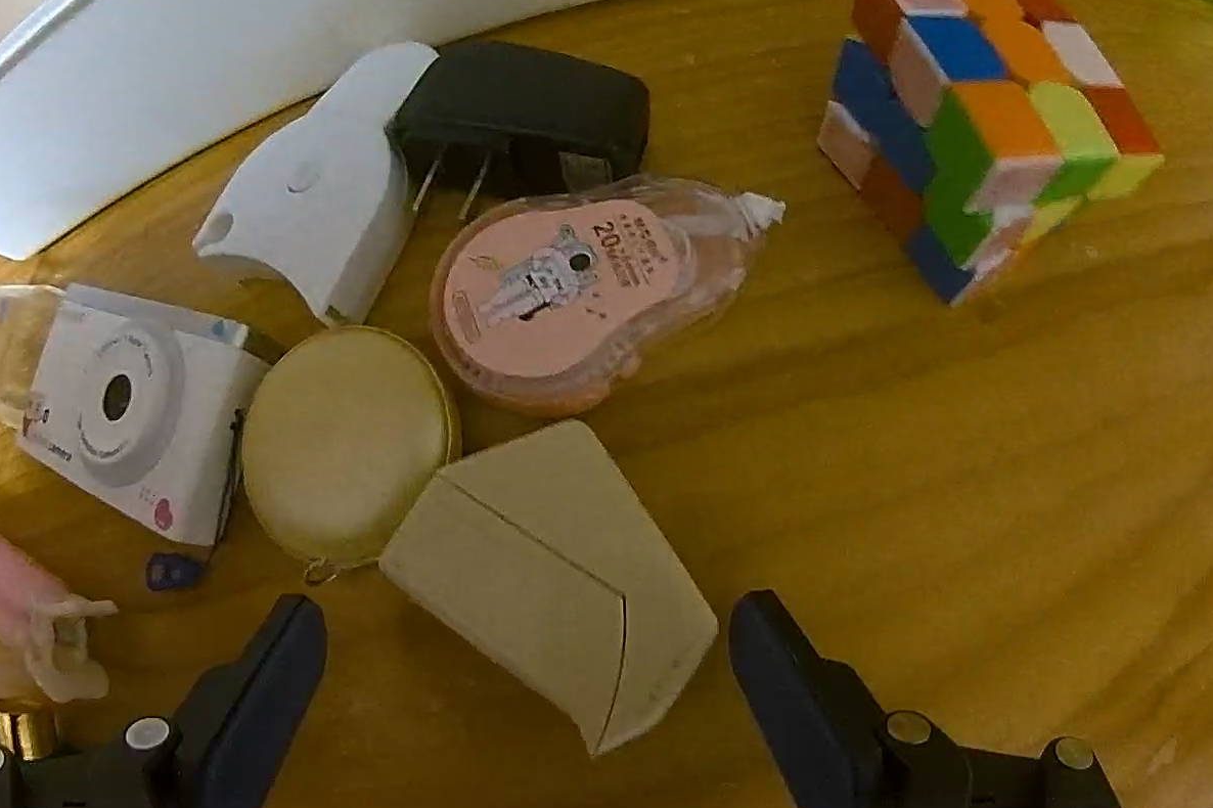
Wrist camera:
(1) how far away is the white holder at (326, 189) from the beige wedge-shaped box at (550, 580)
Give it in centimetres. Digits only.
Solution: 10.7
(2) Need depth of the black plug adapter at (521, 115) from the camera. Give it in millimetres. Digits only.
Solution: 130
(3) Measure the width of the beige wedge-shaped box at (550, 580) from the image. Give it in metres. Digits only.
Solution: 0.039
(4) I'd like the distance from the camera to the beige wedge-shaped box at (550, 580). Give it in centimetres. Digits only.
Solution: 11.1
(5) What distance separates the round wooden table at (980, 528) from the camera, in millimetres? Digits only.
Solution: 115
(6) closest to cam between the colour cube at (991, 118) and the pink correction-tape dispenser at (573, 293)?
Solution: colour cube
